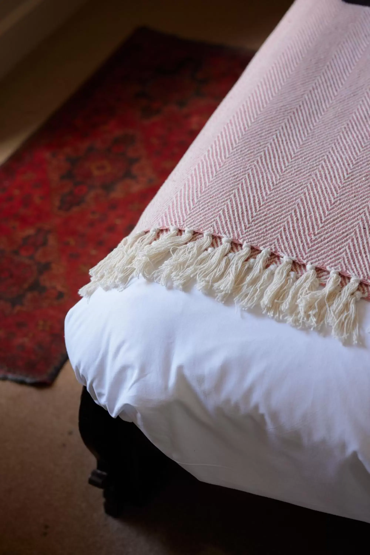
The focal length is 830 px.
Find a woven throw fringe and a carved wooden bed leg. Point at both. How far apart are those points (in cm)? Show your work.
Woven throw fringe: pixel (232, 278), depth ≈ 117.7 cm
Carved wooden bed leg: pixel (120, 457), depth ≈ 142.3 cm
Difference across the image ≈ 35.7 cm
Depth difference = 142.3 - 117.7 = 24.6 cm
Distance = √(difference across the image² + depth difference²) = √(35.7² + 24.6²) = 43.4 cm
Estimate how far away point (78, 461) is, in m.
1.639
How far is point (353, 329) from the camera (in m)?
1.115
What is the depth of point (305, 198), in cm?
124.9
